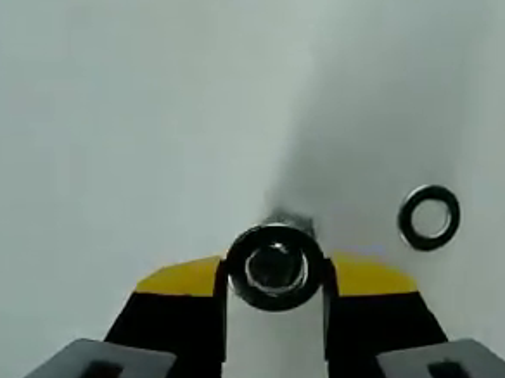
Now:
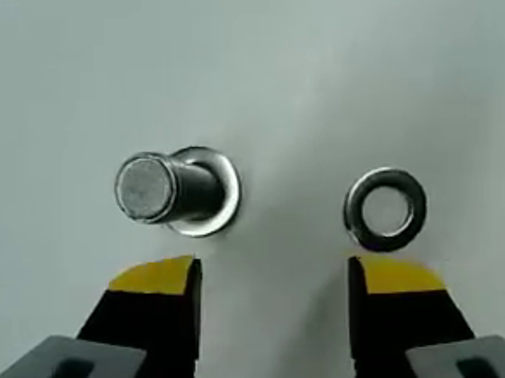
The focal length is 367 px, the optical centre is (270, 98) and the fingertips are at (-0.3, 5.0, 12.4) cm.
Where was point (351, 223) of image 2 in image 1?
[401, 228]
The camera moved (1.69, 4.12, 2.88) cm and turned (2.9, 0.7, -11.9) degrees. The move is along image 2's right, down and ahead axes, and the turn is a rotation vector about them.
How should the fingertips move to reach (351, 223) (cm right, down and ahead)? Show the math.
In image 1: (401, 228)
Lens distortion: too large to triangulate
Depth by eye ~ 14.7 cm
Right of the camera ~ 3.5 cm
Down from the camera ~ 5.3 cm
Offset = (right, down, depth) - fingertips = (3.5, 5.3, 14.7) - (-0.3, 5.0, 12.4) = (3.8, 0.3, 2.3) cm
Would closing now pinch that exact spot? no
